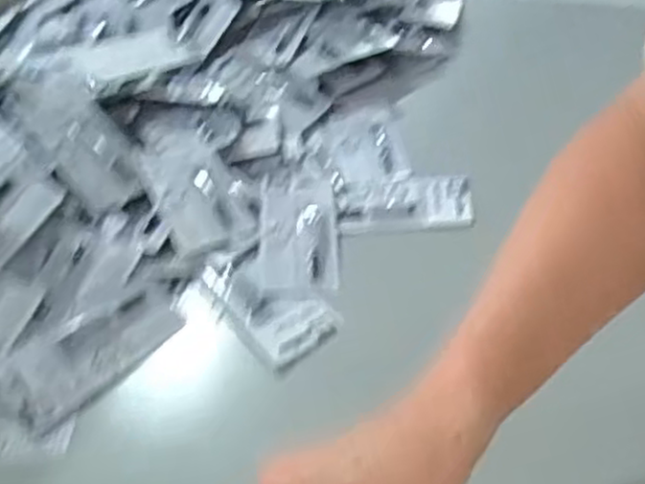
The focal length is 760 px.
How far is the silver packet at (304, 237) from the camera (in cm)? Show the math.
Opposite edges: (295, 167), (294, 287)
Real span ≈ 12.6 cm
Span in pixels = √((295 - 294)² + (287 - 167)²) = 120 px
Distance = focal length · real span / span in pixels = 760 · 12.6 / 120 = 79.8 cm
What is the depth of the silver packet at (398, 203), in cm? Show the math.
Opposite edges: (337, 206), (473, 200)
Real span ≈ 14.9 cm
Span in pixels = √((473 - 337)² + (206 - 200)²) = 136 px
Distance = focal length · real span / span in pixels = 760 · 14.9 / 136 = 83.3 cm
